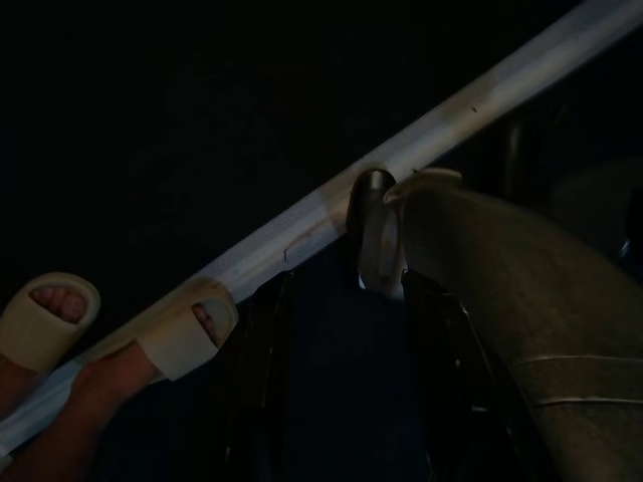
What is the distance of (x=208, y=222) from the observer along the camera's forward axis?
57.5cm

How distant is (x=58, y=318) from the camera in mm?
539

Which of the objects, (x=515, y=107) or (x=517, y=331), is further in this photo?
(x=515, y=107)

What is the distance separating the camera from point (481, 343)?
80mm

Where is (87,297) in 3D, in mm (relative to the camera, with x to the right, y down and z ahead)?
(-326, 79, 561)

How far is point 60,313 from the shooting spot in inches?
21.56

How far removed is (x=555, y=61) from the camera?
55.0 centimetres

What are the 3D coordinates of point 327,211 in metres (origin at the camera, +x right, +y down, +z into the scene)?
(0.003, -0.041, 0.583)

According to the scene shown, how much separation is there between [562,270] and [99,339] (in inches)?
24.78

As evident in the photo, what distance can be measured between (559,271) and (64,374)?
26.79 inches

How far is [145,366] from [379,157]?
43.1cm

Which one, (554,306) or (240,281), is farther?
(240,281)

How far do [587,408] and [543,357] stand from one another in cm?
1.5

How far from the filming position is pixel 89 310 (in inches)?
22.13

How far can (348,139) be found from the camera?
56.6 centimetres

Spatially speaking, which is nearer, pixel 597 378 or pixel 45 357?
pixel 597 378

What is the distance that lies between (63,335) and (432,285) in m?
0.597

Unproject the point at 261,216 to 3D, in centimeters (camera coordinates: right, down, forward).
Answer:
(-9.0, -3.3, 58.0)

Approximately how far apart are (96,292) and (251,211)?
246mm

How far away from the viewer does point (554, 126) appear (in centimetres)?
56.2

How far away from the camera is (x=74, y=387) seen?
1.790ft
